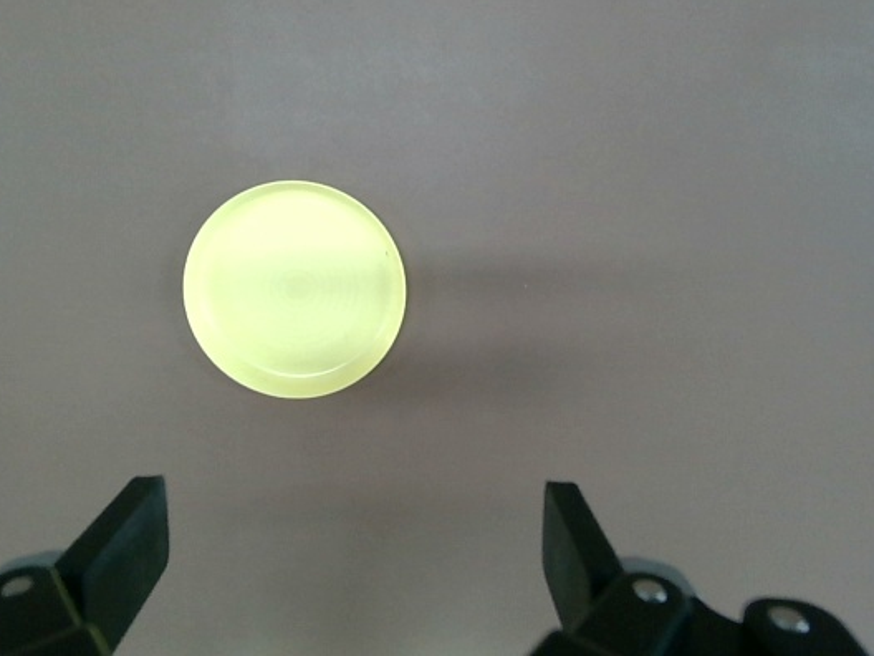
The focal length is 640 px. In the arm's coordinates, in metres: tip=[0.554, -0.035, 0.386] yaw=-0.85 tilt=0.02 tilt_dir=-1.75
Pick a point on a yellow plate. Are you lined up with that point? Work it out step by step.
Yellow plate: pixel (293, 284)
Spot straight below the gripper: (381, 272)
Error right in the image: about -0.075 m
Error up in the image: about -0.009 m
Image right, in the arm's axes = (cos(yaw), sin(yaw)) = (cos(-0.85), sin(-0.85)) = (0.660, -0.751)
Image up, in the arm's axes = (-sin(yaw), cos(yaw)) = (0.751, 0.660)
Move = error right * image right + error up * image up = -0.075 * (0.660, -0.751) + (-0.009) * (0.751, 0.660) = (-0.056, 0.050) m
New position = tip + move = (0.554, -0.035) + (-0.056, 0.050) = (0.498, 0.015) m
Length of the move = sqrt((-0.056)^2 + 0.050^2) = 0.075 m
Lined up (within 0.02 m)? 0.075 >= 0.02, so no
